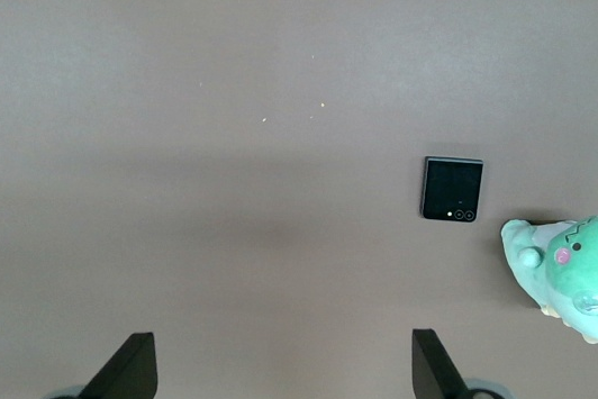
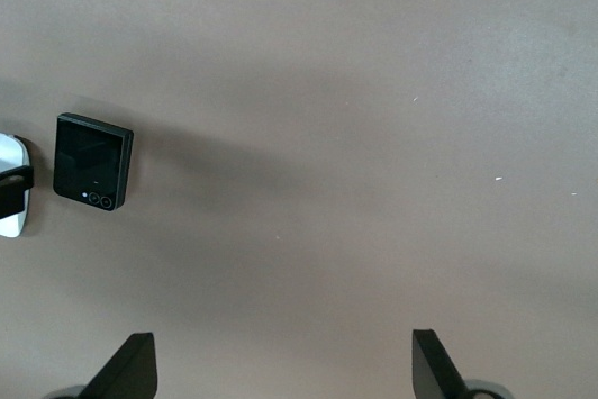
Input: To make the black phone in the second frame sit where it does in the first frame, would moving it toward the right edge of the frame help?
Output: Yes.
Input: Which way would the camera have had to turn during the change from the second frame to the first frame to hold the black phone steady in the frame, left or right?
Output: Right.
